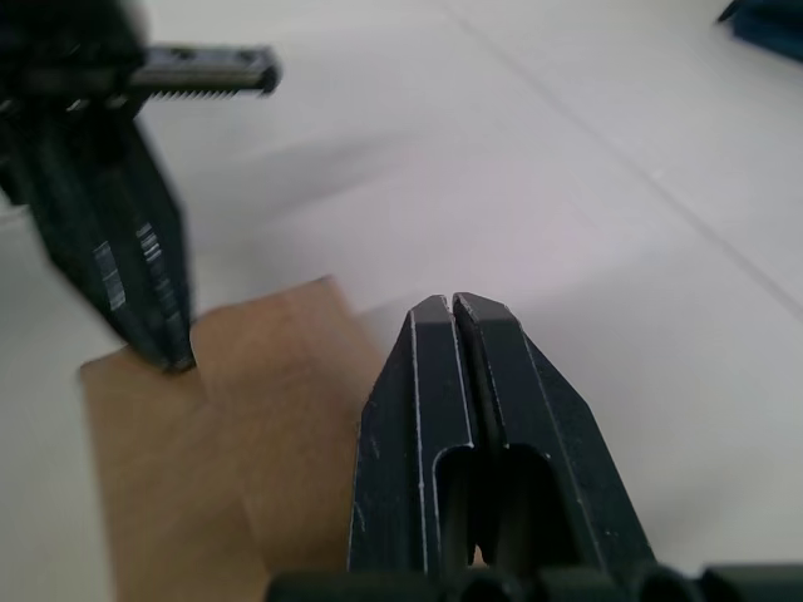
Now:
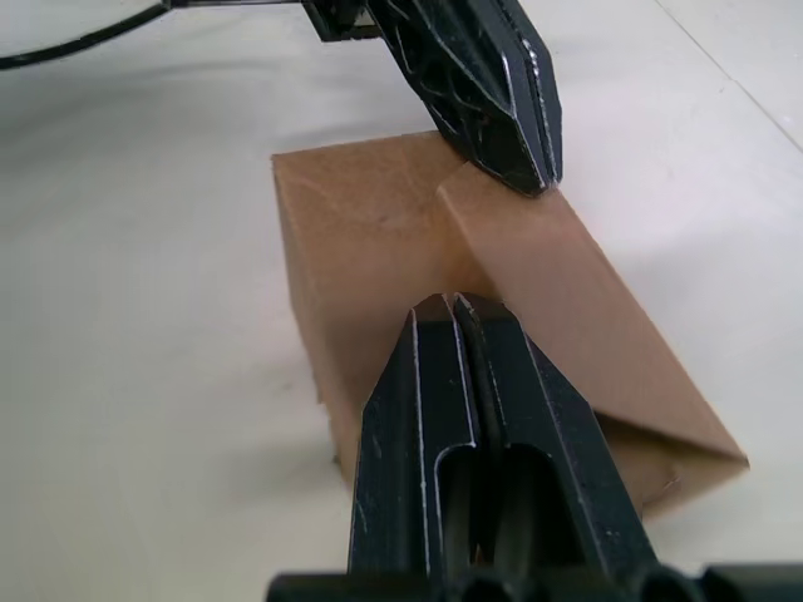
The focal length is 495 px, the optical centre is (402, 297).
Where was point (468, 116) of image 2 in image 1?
moved
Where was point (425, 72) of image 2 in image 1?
moved
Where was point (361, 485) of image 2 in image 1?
on the gripper
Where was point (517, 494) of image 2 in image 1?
on the gripper
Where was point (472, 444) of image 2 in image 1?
on the gripper
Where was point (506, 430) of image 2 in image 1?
on the gripper
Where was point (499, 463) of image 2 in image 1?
on the gripper
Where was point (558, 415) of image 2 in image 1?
on the gripper
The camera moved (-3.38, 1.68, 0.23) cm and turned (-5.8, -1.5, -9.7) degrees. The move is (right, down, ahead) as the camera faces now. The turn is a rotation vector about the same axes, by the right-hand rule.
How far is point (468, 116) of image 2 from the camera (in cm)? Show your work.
Same point in image 1: it moved, so can't triangulate
Estimated depth ≈ 11.9 cm
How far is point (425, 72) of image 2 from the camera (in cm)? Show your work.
Same point in image 1: it moved, so can't triangulate
Estimated depth ≈ 12.1 cm
